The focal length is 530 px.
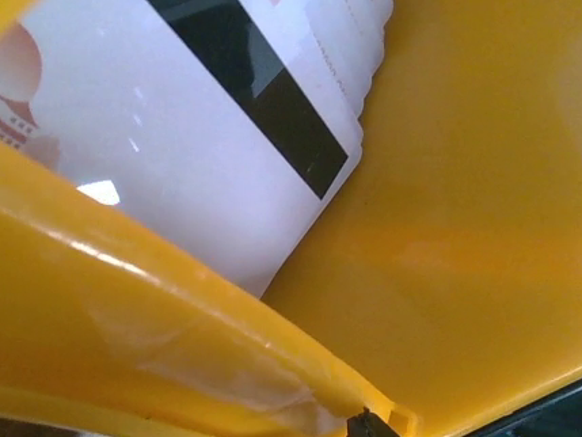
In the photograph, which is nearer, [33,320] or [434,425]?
[33,320]

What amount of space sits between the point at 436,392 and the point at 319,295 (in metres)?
0.03

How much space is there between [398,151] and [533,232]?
3.8cm

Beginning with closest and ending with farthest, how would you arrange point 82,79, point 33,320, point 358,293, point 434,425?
point 33,320
point 82,79
point 434,425
point 358,293

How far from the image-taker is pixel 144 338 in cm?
5.9

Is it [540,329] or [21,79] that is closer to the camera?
[21,79]

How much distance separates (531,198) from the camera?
11.5 cm

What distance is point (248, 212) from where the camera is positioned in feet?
0.36

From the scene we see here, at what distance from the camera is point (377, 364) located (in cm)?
10.7

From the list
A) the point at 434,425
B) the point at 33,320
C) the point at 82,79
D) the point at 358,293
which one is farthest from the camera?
the point at 358,293

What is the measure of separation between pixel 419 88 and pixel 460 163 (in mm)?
27

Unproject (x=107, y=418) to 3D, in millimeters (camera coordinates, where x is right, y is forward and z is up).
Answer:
(-23, 63, -25)

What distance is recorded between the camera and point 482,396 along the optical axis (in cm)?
10.0

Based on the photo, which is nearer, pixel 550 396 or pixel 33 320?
pixel 33 320

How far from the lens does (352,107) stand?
5.22 inches

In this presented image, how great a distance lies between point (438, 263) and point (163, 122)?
6.4 cm

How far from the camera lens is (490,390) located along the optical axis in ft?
0.33

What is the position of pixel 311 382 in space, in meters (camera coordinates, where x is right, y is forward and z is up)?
(0.003, 0.079, -0.024)

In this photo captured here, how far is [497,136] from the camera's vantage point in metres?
0.13

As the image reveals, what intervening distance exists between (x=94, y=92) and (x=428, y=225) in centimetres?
7.6

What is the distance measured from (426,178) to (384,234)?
0.055 ft

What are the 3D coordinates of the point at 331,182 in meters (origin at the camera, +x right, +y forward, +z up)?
(0.009, 0.127, 0.008)

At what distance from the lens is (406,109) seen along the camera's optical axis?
0.458 ft
